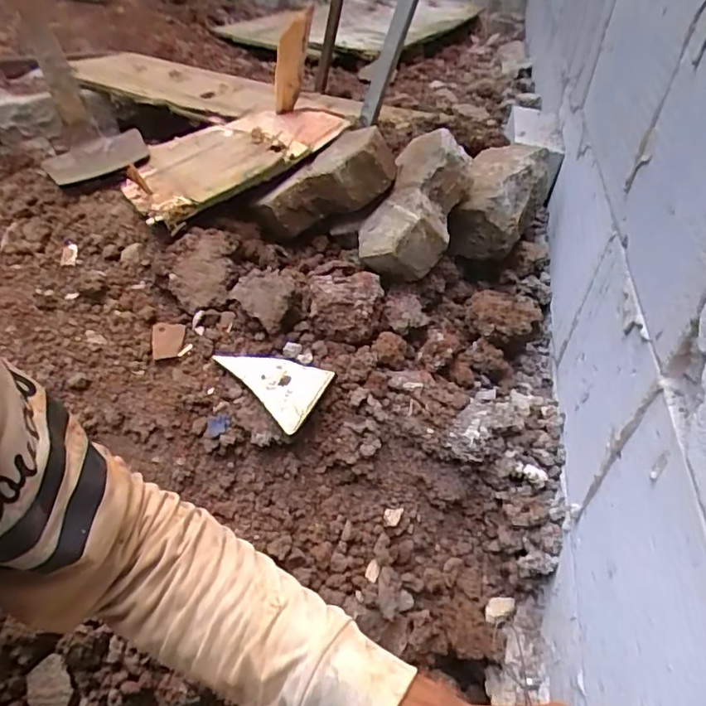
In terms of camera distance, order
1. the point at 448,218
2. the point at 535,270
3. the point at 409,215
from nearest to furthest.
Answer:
the point at 409,215
the point at 448,218
the point at 535,270

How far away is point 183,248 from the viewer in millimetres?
693

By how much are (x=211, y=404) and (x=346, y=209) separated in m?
0.310

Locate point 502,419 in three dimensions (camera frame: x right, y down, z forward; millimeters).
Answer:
(158, 70, 579)

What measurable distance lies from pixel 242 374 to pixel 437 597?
320mm

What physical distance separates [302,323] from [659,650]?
1.526 feet

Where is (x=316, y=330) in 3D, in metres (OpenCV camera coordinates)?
(-0.043, -0.027, 0.640)

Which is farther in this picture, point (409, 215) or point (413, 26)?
point (413, 26)

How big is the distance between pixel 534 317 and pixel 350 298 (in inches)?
8.95

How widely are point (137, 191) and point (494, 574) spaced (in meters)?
0.712

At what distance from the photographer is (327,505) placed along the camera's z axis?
1.964 ft

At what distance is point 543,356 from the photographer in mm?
728

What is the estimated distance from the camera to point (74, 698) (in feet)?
1.806

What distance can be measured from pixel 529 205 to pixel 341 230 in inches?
10.65

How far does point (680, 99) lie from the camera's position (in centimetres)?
44.4

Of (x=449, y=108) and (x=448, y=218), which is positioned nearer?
(x=448, y=218)

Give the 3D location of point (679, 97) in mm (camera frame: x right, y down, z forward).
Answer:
(265, -207, 446)

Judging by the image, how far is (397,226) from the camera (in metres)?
0.652

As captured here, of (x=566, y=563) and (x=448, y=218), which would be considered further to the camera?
(x=448, y=218)

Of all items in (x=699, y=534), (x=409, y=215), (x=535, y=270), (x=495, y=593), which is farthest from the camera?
(x=535, y=270)

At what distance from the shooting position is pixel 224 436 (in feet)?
1.917

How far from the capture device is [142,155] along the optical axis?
909 mm

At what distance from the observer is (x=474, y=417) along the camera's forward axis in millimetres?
579
